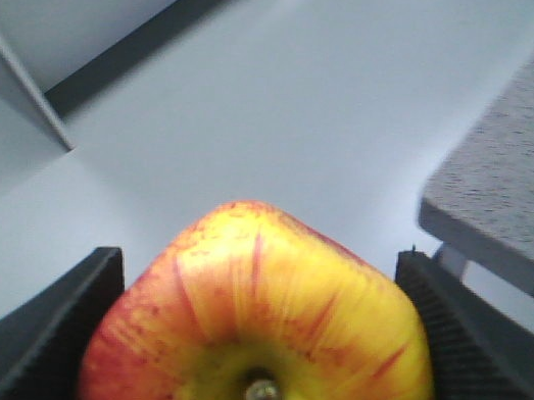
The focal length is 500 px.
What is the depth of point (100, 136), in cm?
163.8
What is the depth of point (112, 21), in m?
1.88
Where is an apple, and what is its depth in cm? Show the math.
Pixel: (255, 318)
Edge pixels: (109, 310), (415, 310)
Size in pixels = 415 - 109 = 306 px
Actual size ≈ 5.6 cm
Distance from the camera = focal length · actual size / size in pixels = 500 · 5.6 / 306 = 9.2 cm
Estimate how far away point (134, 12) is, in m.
1.94
